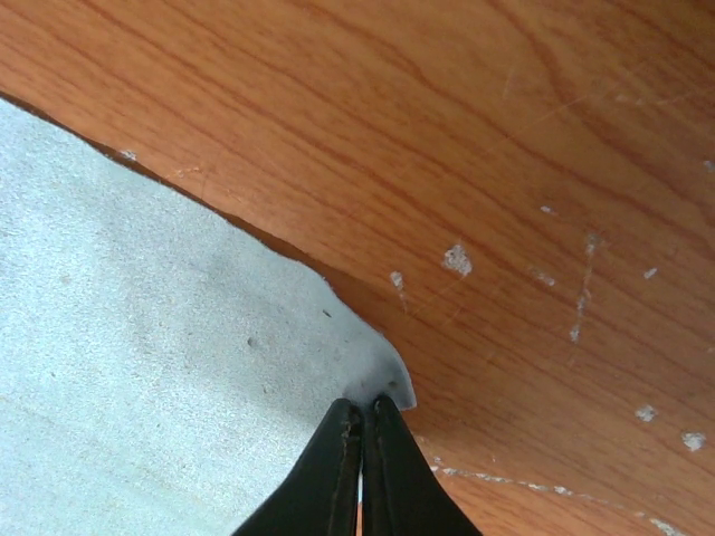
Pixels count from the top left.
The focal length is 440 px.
I need to know if the cloth at x=135, y=336 is closer than 6 centimetres to the camera.
Answer: No
What's the camera's distance to point x=245, y=200? A rough figure will do. Spell it out.
Answer: Eight centimetres
How far away from the viewer does point x=211, y=208 sit? A rough figure will do. Spell it out.
Answer: Nine centimetres
